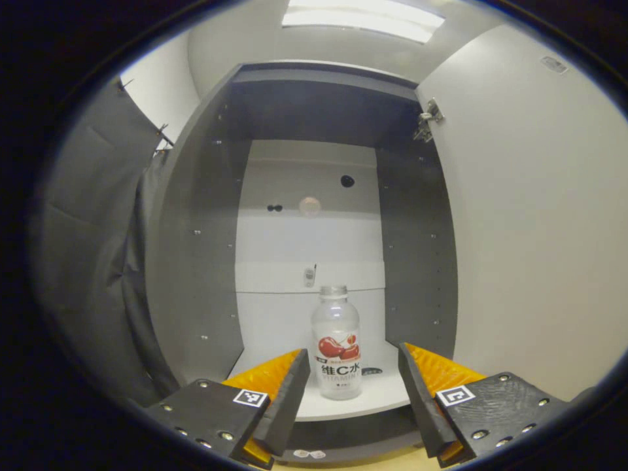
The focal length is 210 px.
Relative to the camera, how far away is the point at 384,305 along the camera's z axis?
506 millimetres

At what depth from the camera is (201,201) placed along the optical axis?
295 millimetres

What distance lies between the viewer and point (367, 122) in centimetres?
45.8

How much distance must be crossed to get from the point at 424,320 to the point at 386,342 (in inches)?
7.76

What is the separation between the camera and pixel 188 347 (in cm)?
19.9

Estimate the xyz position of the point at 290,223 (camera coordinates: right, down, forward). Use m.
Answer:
(-0.060, -0.035, 0.529)

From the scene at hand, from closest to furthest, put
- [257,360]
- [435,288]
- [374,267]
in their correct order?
[435,288] → [257,360] → [374,267]

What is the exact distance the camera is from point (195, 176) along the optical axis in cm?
25.9

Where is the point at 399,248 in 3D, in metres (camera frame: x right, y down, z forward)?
(0.190, 0.034, 0.440)

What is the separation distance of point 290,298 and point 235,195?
0.312m

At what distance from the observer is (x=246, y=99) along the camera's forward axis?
361 mm

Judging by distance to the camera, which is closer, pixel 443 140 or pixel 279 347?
pixel 443 140

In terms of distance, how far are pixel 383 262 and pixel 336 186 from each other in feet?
0.887

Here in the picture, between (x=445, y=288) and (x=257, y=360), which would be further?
(x=257, y=360)

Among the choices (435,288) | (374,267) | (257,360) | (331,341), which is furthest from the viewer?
(374,267)

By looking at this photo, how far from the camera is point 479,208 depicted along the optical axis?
0.203 meters

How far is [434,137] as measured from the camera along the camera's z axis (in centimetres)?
28.9

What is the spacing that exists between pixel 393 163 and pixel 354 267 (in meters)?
0.317

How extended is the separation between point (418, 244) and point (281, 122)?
1.565ft

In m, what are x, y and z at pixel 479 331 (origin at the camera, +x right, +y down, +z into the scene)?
(0.210, 0.145, 0.183)

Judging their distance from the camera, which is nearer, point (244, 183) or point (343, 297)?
point (343, 297)

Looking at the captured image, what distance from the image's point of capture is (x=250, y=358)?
0.399 m

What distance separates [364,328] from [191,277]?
43.7cm
